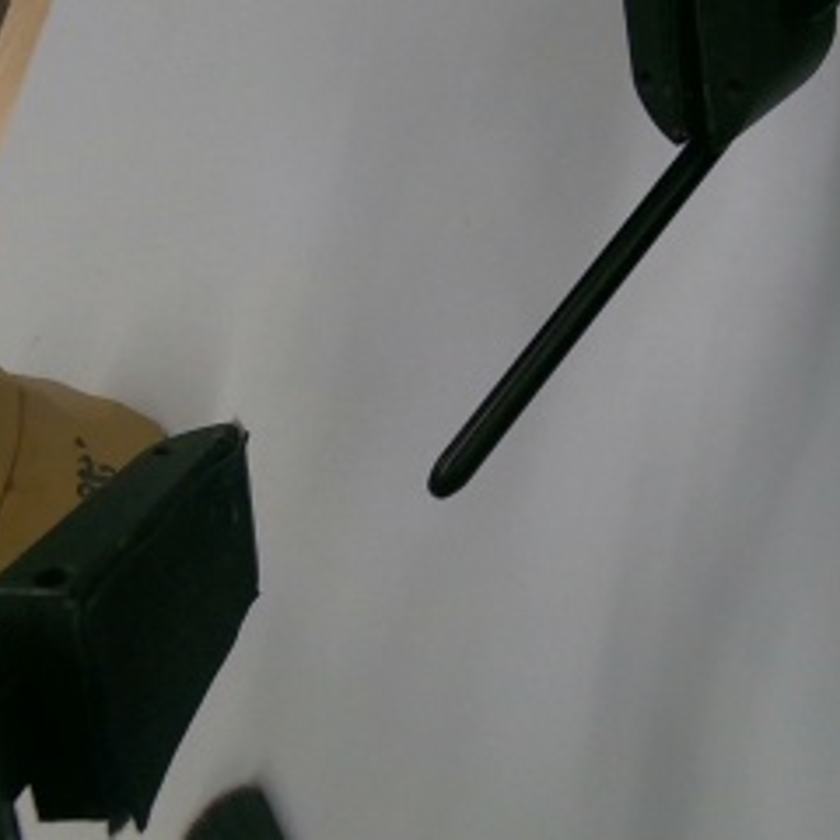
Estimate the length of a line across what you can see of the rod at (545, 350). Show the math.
Real span ~ 7.2 cm
Opposite edges: (434, 494), (707, 143)
Apparent span = sqrt((707 - 434)**2 + (494 - 143)**2) = 445 px
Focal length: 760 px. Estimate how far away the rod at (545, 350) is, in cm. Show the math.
Distance from the camera = focal length * real span / apparent span = 760 * 7.2 / 445 = 12.3 cm
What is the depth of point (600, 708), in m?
0.186
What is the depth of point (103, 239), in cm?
33.4
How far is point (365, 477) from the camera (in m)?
0.236
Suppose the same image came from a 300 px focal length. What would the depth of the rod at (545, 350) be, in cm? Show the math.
Distance from the camera = focal length * real span / apparent span = 300 * 7.2 / 445 = 4.9 cm
